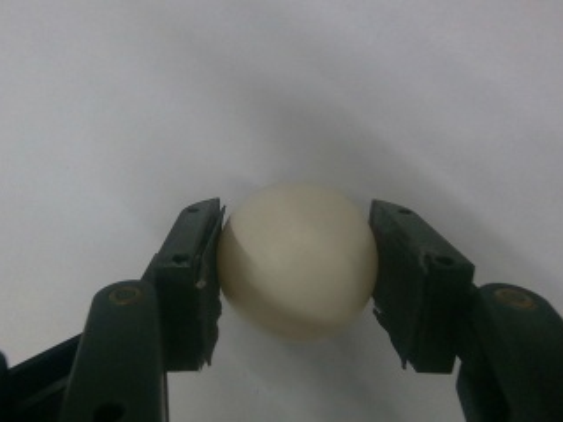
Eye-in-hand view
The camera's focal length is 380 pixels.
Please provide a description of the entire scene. A dark two-fingered gripper extends into view from the bottom of the photo, with a smooth, rounded, cream-coloured object between its fingers. The background is a plain, pale surface with soft shadows across it.
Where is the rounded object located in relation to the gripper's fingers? Between the two fingers
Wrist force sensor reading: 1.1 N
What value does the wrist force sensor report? 1.1 N
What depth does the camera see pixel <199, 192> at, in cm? Looks like 14.0cm.
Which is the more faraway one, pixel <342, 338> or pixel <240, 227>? My answer is pixel <342, 338>.
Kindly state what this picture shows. The picture shows a pale, rounded object positioned between the dark jaws of a gripper against a plain, light background.
